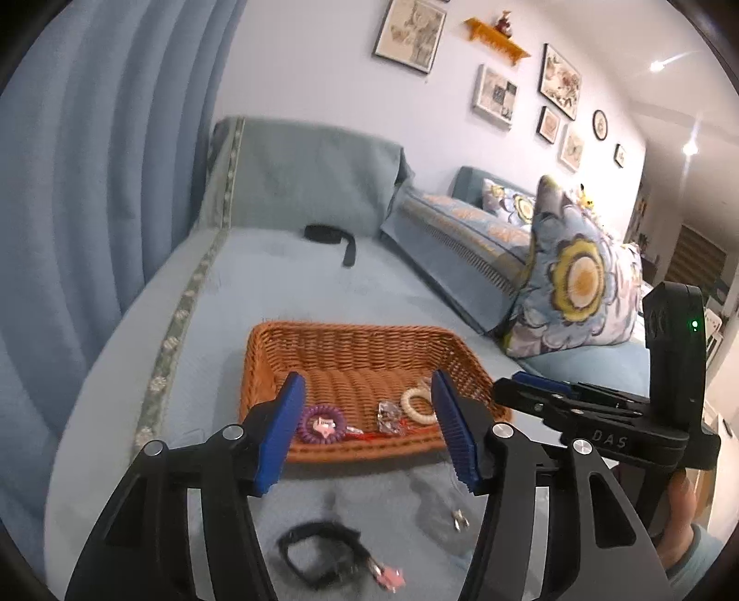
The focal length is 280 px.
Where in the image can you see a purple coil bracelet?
(318,424)

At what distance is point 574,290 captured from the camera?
45.8cm

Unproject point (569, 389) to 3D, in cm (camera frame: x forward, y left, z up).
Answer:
(17.5, -15.7, -6.5)

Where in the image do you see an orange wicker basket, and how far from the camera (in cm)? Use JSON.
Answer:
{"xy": [360, 342], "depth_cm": 38.1}

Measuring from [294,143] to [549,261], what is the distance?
0.961m

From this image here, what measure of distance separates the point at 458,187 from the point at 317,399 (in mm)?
1397

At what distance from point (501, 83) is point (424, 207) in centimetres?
106.8

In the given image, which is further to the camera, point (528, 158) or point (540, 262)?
point (528, 158)

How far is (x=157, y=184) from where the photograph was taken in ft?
1.735

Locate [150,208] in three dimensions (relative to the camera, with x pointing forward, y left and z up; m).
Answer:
(0.538, 0.562, 0.251)

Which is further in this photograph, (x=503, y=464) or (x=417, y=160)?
(x=417, y=160)

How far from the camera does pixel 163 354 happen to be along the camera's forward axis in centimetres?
32.2

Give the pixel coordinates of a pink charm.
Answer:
(391, 578)

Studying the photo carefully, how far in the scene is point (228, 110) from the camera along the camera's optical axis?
2.911 ft

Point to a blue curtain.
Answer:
[92, 185]

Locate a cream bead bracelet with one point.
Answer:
(418, 404)

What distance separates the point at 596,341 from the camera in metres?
0.515

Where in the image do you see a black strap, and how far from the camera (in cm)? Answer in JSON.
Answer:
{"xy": [330, 238], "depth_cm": 98.7}

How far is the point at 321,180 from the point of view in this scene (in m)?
1.020

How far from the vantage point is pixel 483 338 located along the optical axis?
599mm

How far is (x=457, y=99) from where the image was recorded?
1139 mm

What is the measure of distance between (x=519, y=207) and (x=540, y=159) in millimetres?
639

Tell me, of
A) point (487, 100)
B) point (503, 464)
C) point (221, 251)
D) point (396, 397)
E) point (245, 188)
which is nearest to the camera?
point (503, 464)
